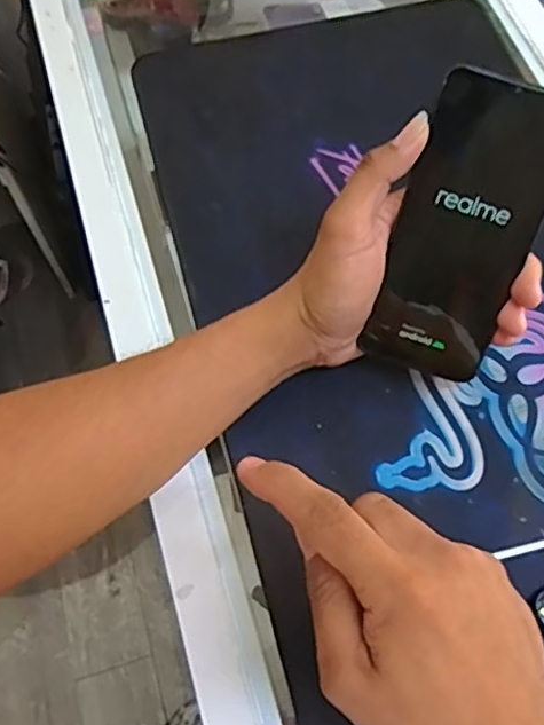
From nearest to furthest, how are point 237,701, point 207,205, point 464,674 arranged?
point 464,674 < point 237,701 < point 207,205

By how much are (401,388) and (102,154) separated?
0.279m

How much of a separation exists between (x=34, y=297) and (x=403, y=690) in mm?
1605

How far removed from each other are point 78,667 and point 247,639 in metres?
1.094

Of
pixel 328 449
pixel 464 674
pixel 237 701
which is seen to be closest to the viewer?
pixel 464 674

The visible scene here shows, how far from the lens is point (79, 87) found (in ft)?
1.747

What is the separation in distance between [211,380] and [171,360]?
0.080 ft

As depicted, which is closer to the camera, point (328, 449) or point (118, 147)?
point (328, 449)

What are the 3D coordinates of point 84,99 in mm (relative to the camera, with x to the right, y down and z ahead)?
(-140, -197, 526)

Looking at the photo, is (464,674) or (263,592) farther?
(263,592)

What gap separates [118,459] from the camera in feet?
1.170

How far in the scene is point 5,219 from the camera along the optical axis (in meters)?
1.776

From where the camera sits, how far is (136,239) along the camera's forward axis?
1.574 ft

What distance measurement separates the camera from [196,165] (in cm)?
50.0

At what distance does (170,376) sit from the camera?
0.369 m

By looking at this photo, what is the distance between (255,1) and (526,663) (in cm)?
79.7

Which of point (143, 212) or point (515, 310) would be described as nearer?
point (515, 310)

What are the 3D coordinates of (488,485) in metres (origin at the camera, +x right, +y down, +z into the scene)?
(0.128, 0.073, 0.396)

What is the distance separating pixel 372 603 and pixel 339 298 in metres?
0.162

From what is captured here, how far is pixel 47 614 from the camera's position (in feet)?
4.488

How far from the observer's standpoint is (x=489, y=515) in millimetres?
386

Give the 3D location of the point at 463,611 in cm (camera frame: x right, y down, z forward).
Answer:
(7.4, 9.6, 25.7)

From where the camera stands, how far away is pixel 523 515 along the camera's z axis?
386 mm
